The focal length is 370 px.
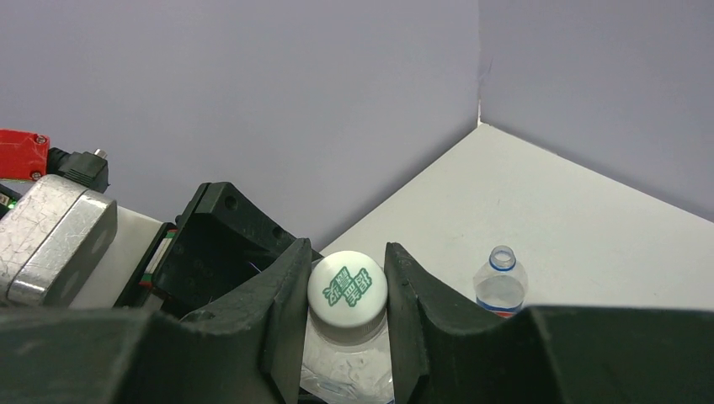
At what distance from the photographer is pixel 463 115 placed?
2.954ft

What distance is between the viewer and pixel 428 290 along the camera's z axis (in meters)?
0.091

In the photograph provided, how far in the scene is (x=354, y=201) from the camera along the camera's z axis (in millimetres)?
797

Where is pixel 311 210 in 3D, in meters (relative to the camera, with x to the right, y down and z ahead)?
(-0.084, 0.019, 0.728)

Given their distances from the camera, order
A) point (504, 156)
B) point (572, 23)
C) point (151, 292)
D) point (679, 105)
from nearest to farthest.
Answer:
point (151, 292) < point (679, 105) < point (572, 23) < point (504, 156)

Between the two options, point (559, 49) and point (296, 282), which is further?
point (559, 49)

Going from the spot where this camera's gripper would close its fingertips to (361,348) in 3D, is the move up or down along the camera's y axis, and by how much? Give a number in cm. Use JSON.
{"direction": "down", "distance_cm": 3.6}

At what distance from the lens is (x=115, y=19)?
0.397 metres

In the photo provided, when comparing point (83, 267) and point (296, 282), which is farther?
point (83, 267)

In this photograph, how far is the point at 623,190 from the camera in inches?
28.41

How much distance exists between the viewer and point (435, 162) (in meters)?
0.893

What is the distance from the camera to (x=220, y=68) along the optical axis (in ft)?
1.609

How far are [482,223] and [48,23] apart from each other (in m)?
0.726

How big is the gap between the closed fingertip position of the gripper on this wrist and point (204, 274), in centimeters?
8.1

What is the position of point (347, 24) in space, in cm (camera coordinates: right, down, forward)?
(-1.1, -28.1, 57.9)

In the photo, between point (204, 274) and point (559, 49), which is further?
point (559, 49)

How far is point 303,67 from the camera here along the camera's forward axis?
1.857ft

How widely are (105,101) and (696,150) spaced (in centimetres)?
87.5

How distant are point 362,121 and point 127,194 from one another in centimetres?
41.0

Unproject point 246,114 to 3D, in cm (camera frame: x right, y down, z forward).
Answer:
(-16.1, -12.9, 54.5)

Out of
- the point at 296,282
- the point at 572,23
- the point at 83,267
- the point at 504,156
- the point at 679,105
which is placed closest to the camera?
the point at 296,282

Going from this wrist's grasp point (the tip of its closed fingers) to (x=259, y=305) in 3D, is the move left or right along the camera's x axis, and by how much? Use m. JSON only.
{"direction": "left", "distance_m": 0.018}

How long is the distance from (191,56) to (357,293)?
44.9 centimetres

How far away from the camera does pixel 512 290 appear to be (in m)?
0.468

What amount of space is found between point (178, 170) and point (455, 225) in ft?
1.733

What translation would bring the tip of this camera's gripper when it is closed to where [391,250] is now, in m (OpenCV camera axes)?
(0.016, -0.001, -0.020)

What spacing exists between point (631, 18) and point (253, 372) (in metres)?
0.731
